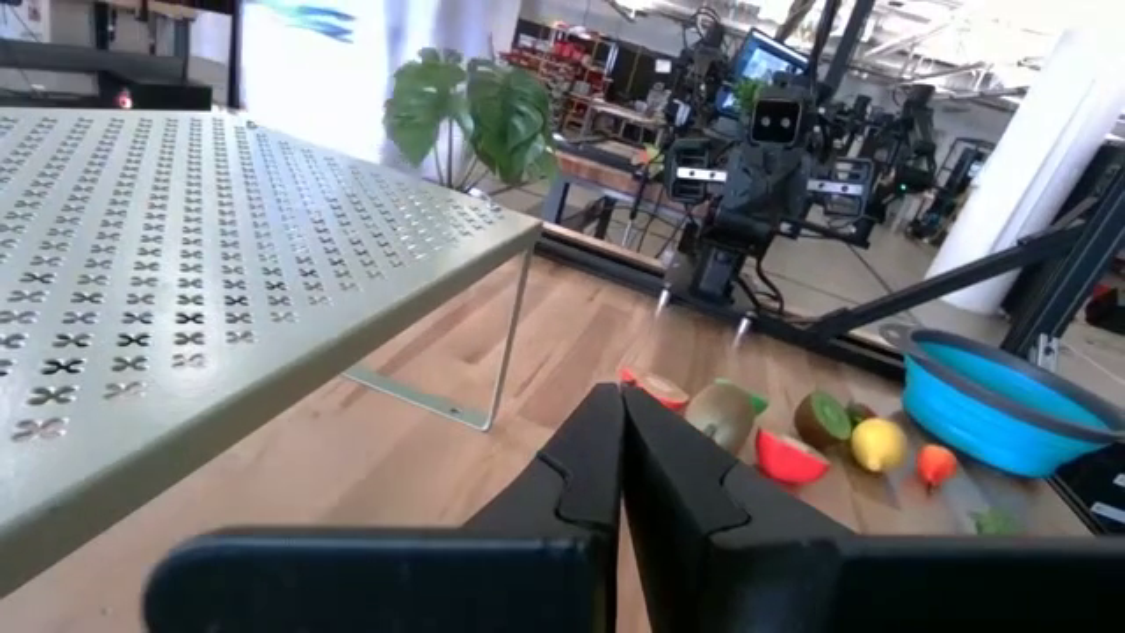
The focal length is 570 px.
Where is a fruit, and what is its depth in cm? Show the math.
Location: (876, 436)
Opposite edges: (878, 419), (878, 472)
Span in pixels = 472 - 419 = 53 px
Real span ~ 4.9 cm
Depth = focal length * real span / span in pixels = 570 * 4.9 / 53 = 52.7 cm
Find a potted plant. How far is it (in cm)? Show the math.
Location: (479, 97)
Opposite edges: (387, 103), (553, 144)
Span in pixels = sqrt((553 - 387)**2 + (144 - 103)**2) = 171 px
Real span ~ 16.1 cm
Depth = focal length * real span / span in pixels = 570 * 16.1 / 171 = 53.7 cm
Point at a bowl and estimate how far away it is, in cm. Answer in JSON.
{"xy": [997, 407], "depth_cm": 60.9}
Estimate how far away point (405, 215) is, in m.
0.292
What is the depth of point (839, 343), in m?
0.838
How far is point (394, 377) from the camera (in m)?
0.420
